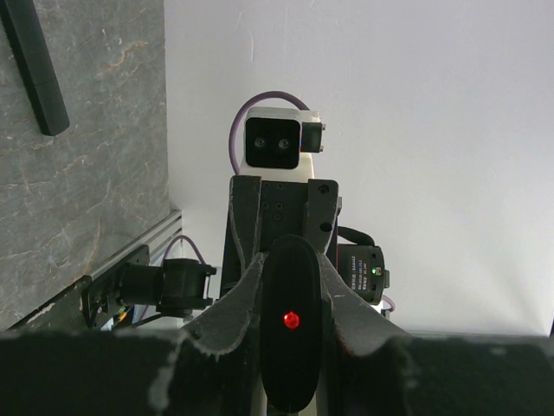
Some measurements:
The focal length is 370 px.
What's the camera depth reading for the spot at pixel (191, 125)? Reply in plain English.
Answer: Looks like 83.8 cm.
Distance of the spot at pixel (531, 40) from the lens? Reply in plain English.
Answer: It's roughly 73.3 cm from the lens.
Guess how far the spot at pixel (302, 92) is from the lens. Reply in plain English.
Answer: Around 80.1 cm.
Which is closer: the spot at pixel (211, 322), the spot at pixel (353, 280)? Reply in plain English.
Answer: The closer one is the spot at pixel (211, 322).
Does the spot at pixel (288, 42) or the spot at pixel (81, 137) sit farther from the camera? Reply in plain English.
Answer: It would be the spot at pixel (288, 42).
